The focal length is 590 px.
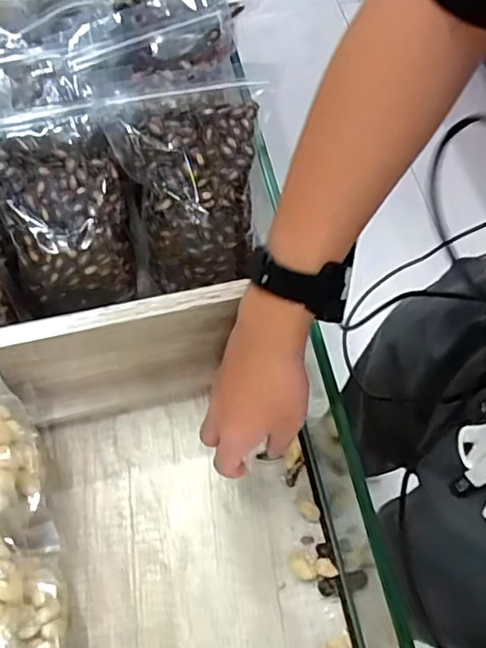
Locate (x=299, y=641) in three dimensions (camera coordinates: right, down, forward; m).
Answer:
(0.044, 0.242, 0.495)

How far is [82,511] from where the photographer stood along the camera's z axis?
516 millimetres

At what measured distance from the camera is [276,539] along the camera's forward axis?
20.44 inches

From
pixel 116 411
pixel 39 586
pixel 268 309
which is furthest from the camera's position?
pixel 116 411

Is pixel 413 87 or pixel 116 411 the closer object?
pixel 413 87

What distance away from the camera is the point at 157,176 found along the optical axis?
18.76 inches

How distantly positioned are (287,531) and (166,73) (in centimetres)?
40.3

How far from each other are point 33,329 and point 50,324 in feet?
0.042

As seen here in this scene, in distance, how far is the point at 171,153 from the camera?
473 millimetres

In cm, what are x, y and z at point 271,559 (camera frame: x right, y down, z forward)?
(2.3, 18.9, 51.4)

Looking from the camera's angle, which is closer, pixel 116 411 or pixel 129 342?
pixel 129 342

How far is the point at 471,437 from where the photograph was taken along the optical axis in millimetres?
446

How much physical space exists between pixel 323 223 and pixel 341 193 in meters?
0.022

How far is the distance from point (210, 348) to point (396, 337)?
211 millimetres

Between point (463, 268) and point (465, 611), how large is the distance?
0.279 metres

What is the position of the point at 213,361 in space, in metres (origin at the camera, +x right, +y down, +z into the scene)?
(-0.027, 0.029, 0.549)

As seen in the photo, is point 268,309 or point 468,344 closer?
point 268,309

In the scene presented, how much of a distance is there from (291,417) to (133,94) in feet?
0.913

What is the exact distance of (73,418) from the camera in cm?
53.7

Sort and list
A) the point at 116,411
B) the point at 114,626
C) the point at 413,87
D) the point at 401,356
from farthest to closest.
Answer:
the point at 401,356
the point at 116,411
the point at 114,626
the point at 413,87

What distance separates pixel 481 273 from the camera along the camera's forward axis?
51.3 centimetres

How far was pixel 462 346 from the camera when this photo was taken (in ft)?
1.608

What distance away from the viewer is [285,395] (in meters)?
0.409
